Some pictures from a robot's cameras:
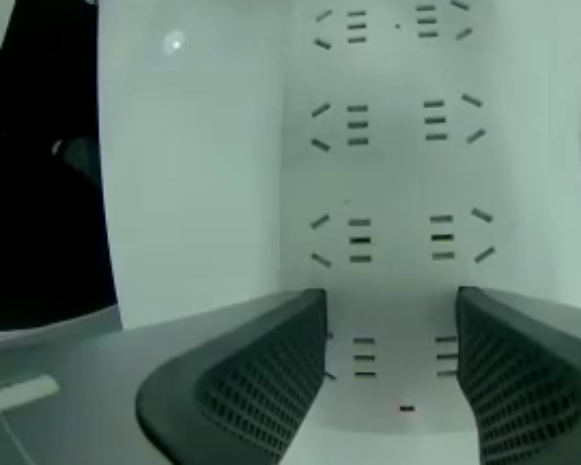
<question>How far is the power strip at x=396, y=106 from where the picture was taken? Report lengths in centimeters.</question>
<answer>about 10.7 cm</answer>
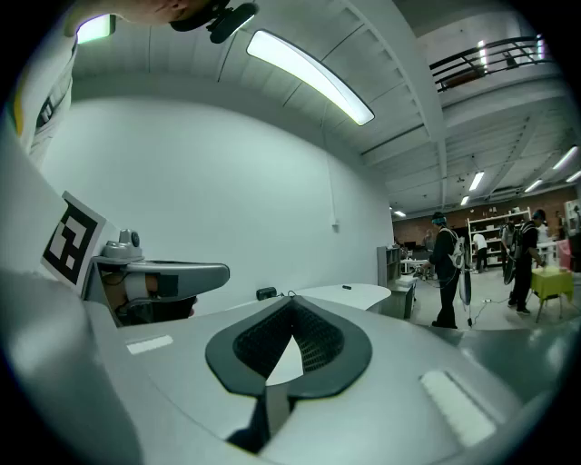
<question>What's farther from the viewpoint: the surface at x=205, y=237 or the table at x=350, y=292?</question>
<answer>the table at x=350, y=292</answer>
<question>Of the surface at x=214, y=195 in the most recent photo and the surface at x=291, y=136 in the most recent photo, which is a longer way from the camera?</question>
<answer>the surface at x=291, y=136 in the most recent photo</answer>
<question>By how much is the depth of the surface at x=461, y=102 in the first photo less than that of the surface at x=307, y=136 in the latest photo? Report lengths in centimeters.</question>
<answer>119.7 cm</answer>
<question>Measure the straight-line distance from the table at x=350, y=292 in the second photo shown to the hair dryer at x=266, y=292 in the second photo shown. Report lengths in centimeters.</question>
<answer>about 57.0 cm</answer>
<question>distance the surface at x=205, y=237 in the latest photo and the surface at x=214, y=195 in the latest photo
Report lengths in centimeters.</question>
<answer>about 25.8 cm</answer>
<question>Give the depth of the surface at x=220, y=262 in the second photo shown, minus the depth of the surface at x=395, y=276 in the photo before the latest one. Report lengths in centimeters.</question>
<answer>61.6 cm</answer>
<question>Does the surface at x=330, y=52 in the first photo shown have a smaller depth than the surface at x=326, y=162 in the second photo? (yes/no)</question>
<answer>yes</answer>
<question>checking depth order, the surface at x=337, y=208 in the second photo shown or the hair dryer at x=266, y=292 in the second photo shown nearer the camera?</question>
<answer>the hair dryer at x=266, y=292 in the second photo shown</answer>
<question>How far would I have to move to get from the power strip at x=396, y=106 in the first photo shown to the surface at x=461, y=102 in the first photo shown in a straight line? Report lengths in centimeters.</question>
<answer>about 2.5 cm</answer>
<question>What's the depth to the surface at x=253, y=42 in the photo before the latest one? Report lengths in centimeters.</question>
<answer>about 15.9 cm</answer>
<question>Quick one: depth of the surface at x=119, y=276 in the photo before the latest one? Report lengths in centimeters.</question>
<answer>about 20.1 cm</answer>
